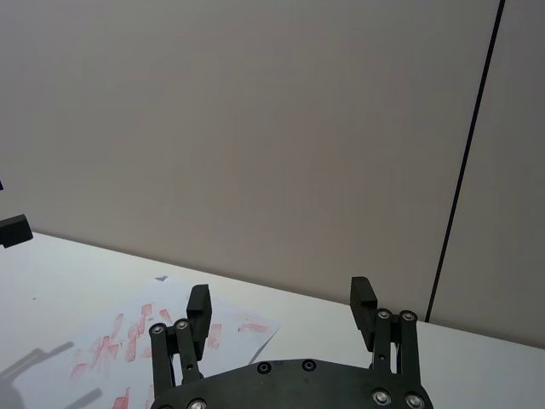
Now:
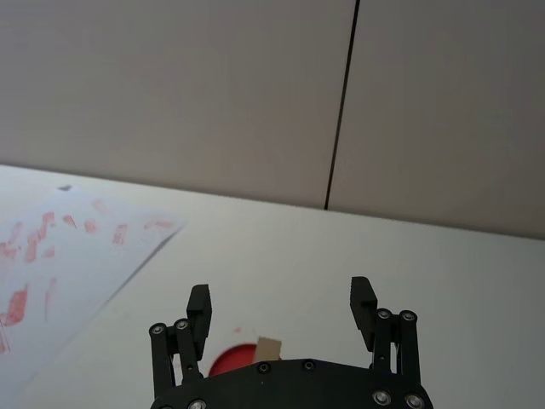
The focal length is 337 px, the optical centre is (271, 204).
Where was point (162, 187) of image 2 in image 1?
[252, 282]
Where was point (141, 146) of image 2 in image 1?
[237, 242]
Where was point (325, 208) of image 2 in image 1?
[426, 320]
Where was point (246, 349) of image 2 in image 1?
out of view
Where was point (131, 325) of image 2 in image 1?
out of view
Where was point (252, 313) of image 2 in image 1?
out of view
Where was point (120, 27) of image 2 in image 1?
[234, 138]
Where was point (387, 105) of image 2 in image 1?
[507, 218]
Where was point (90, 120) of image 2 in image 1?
[193, 215]
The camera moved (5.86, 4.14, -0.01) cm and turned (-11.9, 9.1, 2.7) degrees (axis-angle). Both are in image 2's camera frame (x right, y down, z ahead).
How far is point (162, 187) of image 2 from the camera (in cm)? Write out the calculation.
Same point in image 1: (252, 282)
Lens distortion: small
Without the rotation = (252, 282) rotated by (11.9, -9.1, -2.7) degrees = (200, 213)
Disparity in x = 200 - 162 = 38 px
Pixels from centre = 200 - 271 = -71 px
Depth = (focal length * move right - pixels from centre * move ahead) / disparity = (337 * 5.86 - (-71) * (-0.01)) / 38 = (1974.82 - 0.71) / 38 = 1974.11 / 38 = 52.0 cm
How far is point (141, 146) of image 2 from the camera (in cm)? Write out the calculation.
Same point in image 1: (237, 242)
Lens distortion: small
Without the rotation = (237, 242) rotated by (11.9, -9.1, -2.7) degrees = (182, 175)
Disparity in x = 182 - 141 = 41 px
Pixels from centre = 182 - 271 = -89 px
Depth = (focal length * move right - pixels from centre * move ahead) / disparity = (337 * 5.86 - (-89) * (-0.01)) / 41 = (1974.82 - 0.89) / 41 = 1973.93 / 41 = 48.1 cm
